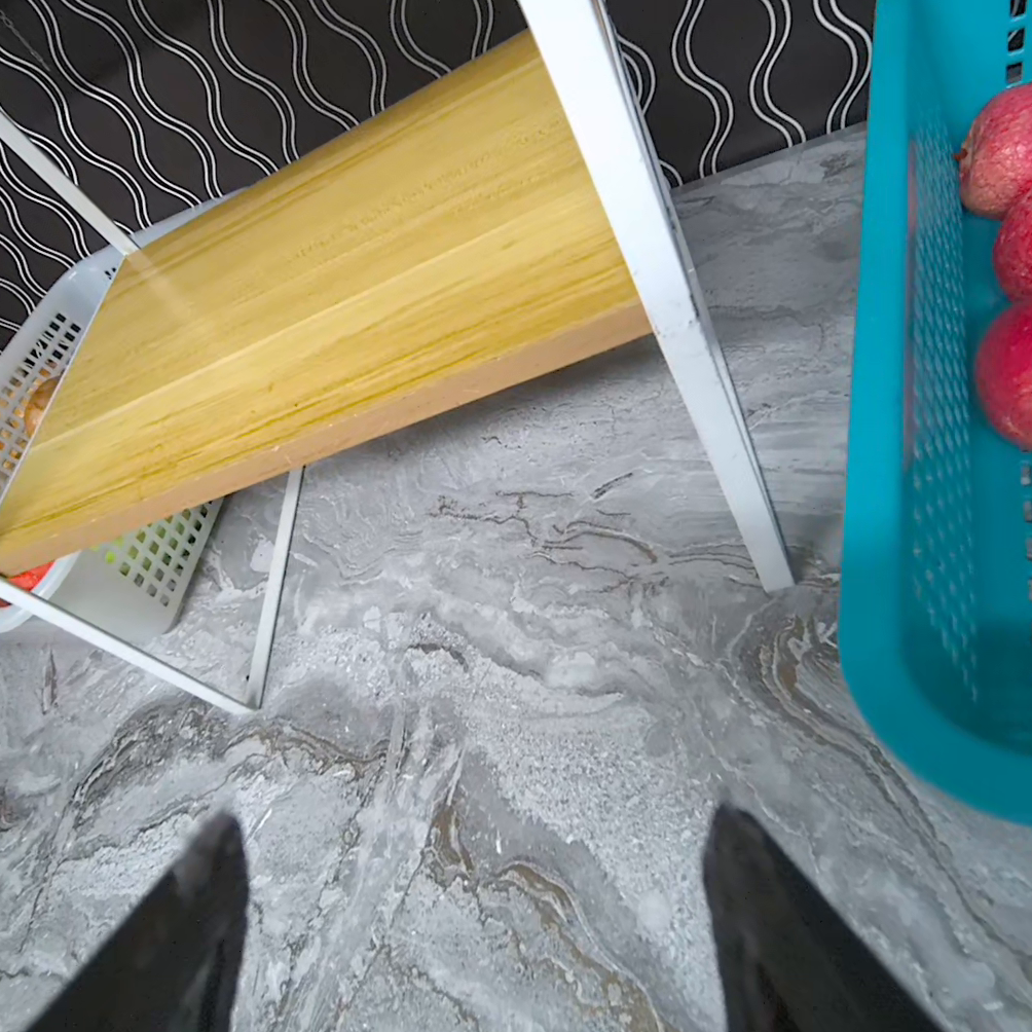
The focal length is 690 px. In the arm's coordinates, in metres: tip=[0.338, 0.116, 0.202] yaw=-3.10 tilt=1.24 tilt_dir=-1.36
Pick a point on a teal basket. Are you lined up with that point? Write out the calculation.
Teal basket: pixel (1023, 607)
Spot straight below the gripper: (737, 1000)
Offset right in the picture ≈ 0.126 m
Offset up in the picture ≈ 0.097 m
Picture right, in the arm's axes = (cos(yaw), sin(yaw)) = (cos(-3.10), sin(-3.10)) = (-0.999, -0.042)
Picture up, in the arm's axes = (-sin(yaw), cos(yaw)) = (0.042, -0.999)
Move = offset right × picture right + offset up × picture up = 0.126 × (-0.999, -0.042) + 0.097 × (0.042, -0.999) = (-0.122, -0.102) m
Target = tip + move = (0.338, 0.116) + (-0.122, -0.102) = (0.216, 0.014) m
Length of the move = √((-0.122)² + (-0.102)²) = 0.159 m
Lined up (within 0.02 m)? 0.159 ≥ 0.02, so no
